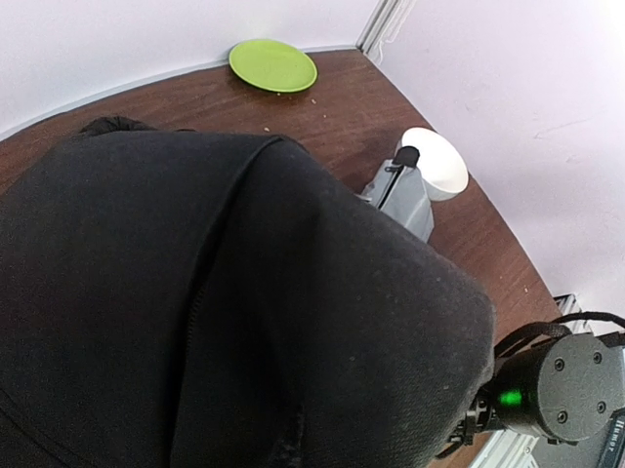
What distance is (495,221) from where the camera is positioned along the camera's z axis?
1.792ft

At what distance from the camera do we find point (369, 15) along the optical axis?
600mm

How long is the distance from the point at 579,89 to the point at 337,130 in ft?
1.403

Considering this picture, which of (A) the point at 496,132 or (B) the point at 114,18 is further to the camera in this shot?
(A) the point at 496,132

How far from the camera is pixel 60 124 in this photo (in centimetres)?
33.9

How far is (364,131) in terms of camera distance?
1.697 ft

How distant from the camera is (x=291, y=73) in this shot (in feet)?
1.669

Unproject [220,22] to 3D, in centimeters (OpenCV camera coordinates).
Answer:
(-16.1, -35.4, 42.7)

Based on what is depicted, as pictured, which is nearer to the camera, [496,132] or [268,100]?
[268,100]

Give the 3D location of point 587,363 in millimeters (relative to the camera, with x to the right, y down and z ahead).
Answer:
(137, 61, 123)

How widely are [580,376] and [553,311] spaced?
1.663 ft

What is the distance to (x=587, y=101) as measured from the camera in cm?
38.9

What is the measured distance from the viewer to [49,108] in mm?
341

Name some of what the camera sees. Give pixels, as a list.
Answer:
- black fabric (224, 313)

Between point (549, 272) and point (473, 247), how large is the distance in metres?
0.256

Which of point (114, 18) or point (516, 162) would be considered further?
point (516, 162)

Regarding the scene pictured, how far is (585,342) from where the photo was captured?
5.04 inches

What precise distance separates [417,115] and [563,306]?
0.498 metres
